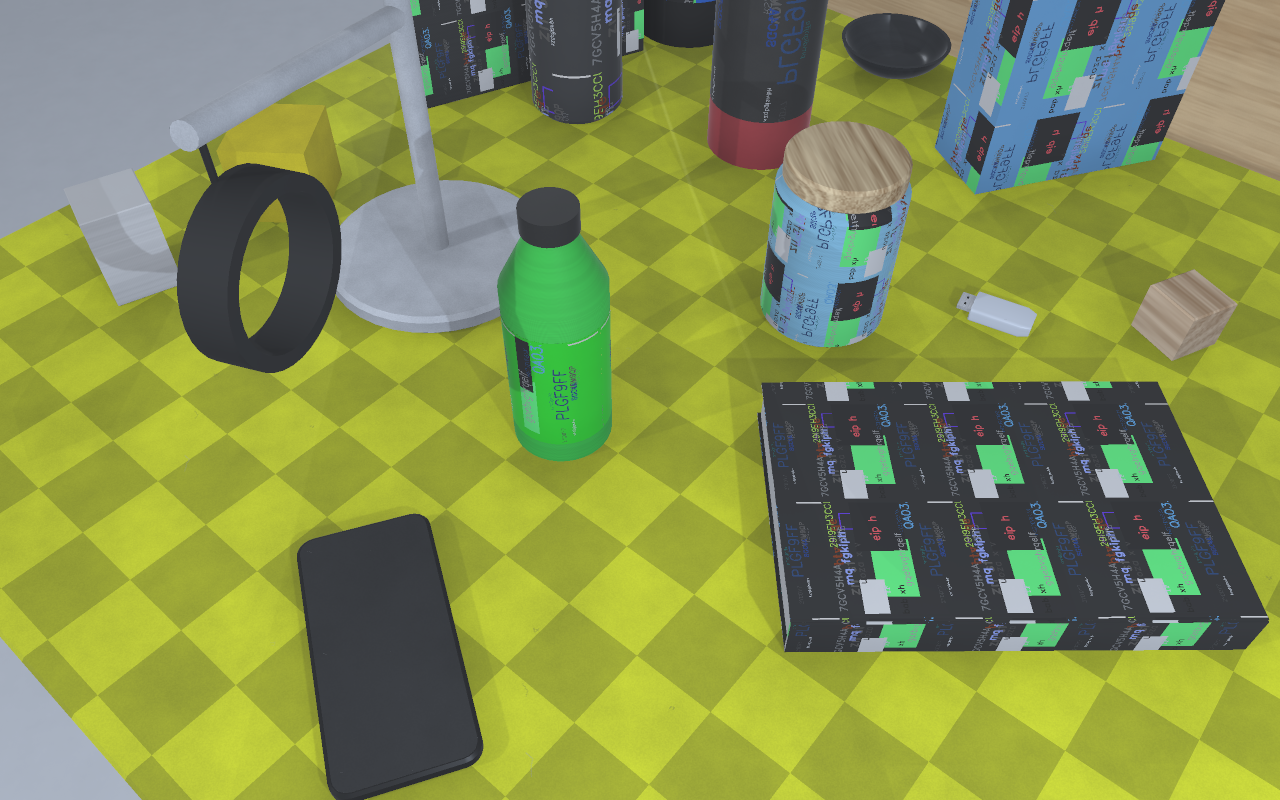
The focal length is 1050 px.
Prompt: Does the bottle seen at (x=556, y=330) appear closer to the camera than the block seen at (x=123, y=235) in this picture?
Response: Yes

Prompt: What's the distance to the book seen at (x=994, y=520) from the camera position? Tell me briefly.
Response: About 52.9 cm.

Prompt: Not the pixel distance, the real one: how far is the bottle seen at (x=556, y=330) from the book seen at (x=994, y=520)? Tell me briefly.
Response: About 24.1 cm, straight-line.

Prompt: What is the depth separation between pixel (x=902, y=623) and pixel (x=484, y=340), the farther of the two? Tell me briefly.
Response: Just about 16.1 cm.

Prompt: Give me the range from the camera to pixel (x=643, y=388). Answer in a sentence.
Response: It's 62.5 cm away.

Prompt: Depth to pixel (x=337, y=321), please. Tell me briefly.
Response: Somewhere near 66.2 cm.

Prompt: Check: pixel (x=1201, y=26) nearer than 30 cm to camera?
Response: No

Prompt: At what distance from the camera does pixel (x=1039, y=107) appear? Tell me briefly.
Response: About 71.3 cm from the camera.

